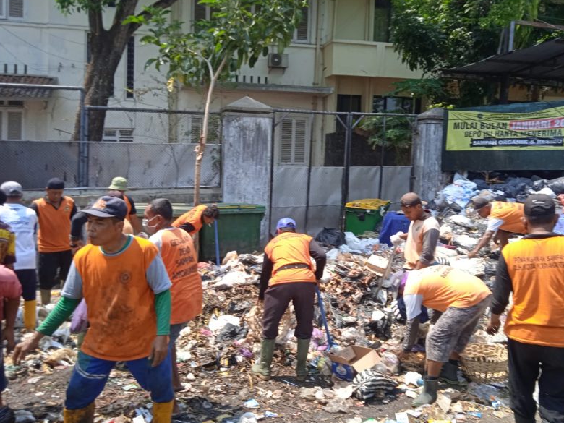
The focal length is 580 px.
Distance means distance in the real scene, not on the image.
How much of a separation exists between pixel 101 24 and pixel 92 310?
998cm

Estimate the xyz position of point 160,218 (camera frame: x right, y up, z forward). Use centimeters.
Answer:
(-98, -5, 465)

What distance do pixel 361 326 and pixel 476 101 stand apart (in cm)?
973

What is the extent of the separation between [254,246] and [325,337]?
347 centimetres

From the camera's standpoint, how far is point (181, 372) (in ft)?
17.4

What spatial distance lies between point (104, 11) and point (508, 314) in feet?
46.5

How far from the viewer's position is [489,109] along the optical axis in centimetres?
1102

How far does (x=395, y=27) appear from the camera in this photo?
14239mm

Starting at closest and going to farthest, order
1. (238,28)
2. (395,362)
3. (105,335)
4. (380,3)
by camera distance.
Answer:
1. (105,335)
2. (395,362)
3. (238,28)
4. (380,3)

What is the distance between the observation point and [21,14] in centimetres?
1491

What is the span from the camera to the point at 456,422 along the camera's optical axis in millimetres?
4505

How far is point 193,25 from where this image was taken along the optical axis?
34.2 feet

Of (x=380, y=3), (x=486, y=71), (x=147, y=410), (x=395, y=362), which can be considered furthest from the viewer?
(x=380, y=3)

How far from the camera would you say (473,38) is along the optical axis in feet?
45.8

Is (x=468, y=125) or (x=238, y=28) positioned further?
(x=468, y=125)

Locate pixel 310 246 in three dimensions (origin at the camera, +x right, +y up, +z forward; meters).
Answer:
(0.27, -0.33, 5.41)

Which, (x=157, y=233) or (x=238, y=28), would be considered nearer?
(x=157, y=233)

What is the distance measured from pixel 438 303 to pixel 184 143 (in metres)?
6.07

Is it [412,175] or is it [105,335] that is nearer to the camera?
[105,335]

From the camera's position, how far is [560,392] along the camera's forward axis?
11.5ft

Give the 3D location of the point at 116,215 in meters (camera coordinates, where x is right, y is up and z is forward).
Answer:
(-0.92, -0.02, 3.23)

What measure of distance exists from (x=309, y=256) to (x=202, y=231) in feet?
12.6

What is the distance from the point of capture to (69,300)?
3463mm
